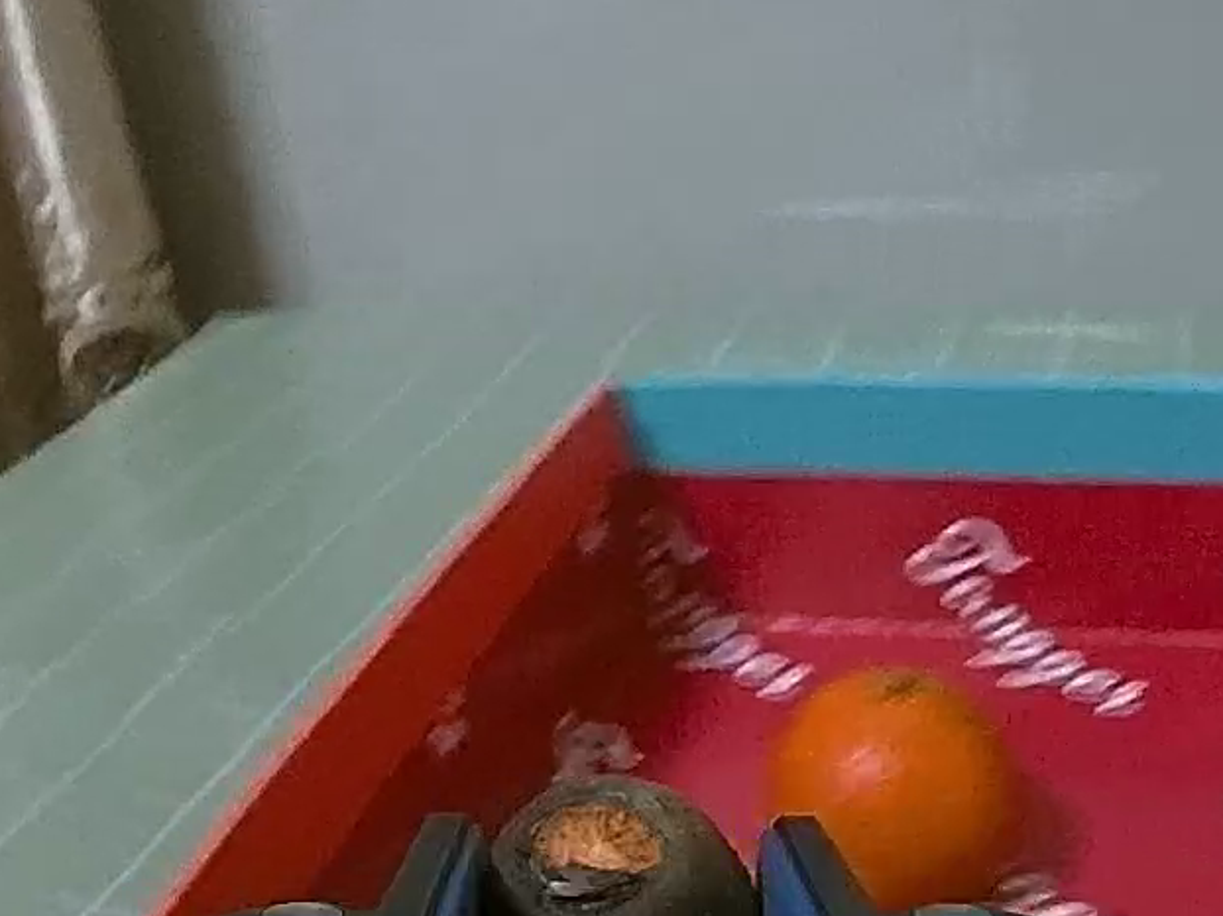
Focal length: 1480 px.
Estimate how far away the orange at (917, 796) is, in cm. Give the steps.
True size: about 4.3 cm
Opposite edges: (805, 696), (1006, 876)
Size in the image = sqrt((1006 - 805)^2 + (876 - 696)^2) = 270 px
Distance from the camera = focal length * true size / size in the image = 1480 * 4.3 / 270 = 23.6 cm
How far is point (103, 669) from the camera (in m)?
0.350
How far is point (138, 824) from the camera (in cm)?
28.7
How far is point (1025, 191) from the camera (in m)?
0.508
